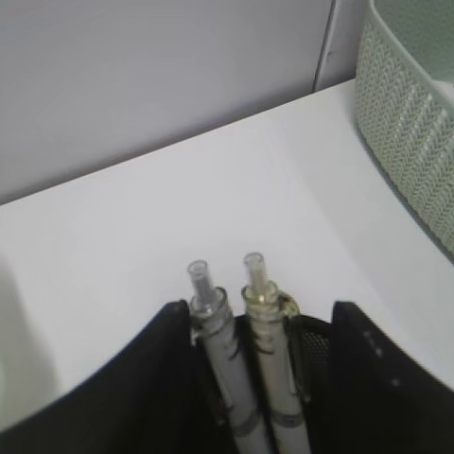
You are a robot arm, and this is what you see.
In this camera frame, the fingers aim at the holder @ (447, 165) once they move up.
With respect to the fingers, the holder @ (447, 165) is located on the right.
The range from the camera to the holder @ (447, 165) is 9.1 inches.
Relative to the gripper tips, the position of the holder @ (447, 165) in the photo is higher.
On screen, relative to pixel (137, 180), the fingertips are lower.
